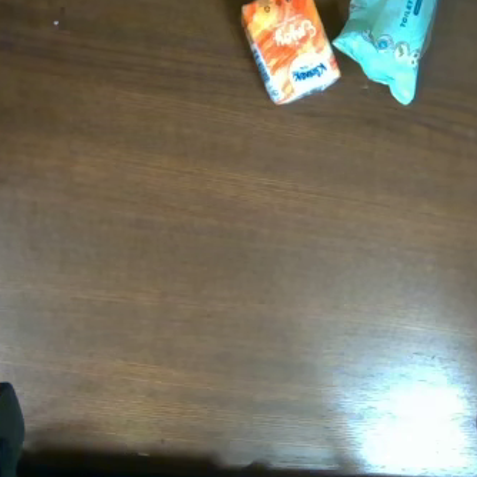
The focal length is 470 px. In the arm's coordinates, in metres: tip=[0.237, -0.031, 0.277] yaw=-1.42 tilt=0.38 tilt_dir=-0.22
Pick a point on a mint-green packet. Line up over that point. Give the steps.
Mint-green packet: pixel (384, 36)
Going straight down, the gripper lands at: (200, 248)
Gap right in the picture ≈ 0.132 m
Gap up in the picture ≈ 0.161 m
Picture right, in the arm's axes = (cos(yaw), sin(yaw)) = (cos(-1.42), sin(-1.42)) = (0.150, -0.989)
Picture up, in the arm's axes = (-sin(yaw), cos(yaw)) = (0.989, 0.150)
Move = gap right × picture right + gap up × picture up = 0.132 × (0.150, -0.989) + 0.161 × (0.989, 0.150) = (0.179, -0.106) m
Target = tip + move = (0.237, -0.031) + (0.179, -0.106) = (0.416, -0.137) m
Distance to move = √(0.179² + (-0.106)²) = 0.208 m
Lined up already (within 0.02 m)? 0.208 ≥ 0.02, so no
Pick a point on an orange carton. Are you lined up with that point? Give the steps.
Orange carton: pixel (283, 26)
Going straight down, the gripper lands at: (200, 248)
Gap right in the picture ≈ 0.059 m
Gap up in the picture ≈ 0.168 m
Picture right, in the arm's axes = (cos(yaw), sin(yaw)) = (cos(-1.42), sin(-1.42)) = (0.150, -0.989)
Picture up, in the arm's axes = (-sin(yaw), cos(yaw)) = (0.989, 0.150)
Move = gap right × picture right + gap up × picture up = 0.059 × (0.150, -0.989) + 0.168 × (0.989, 0.150) = (0.175, -0.033) m
Target = tip + move = (0.237, -0.031) + (0.175, -0.033) = (0.412, -0.064) m
Distance to move = √(0.175² + (-0.033)²) = 0.178 m
Lined up (within 0.02 m)? 0.178 ≥ 0.02, so no
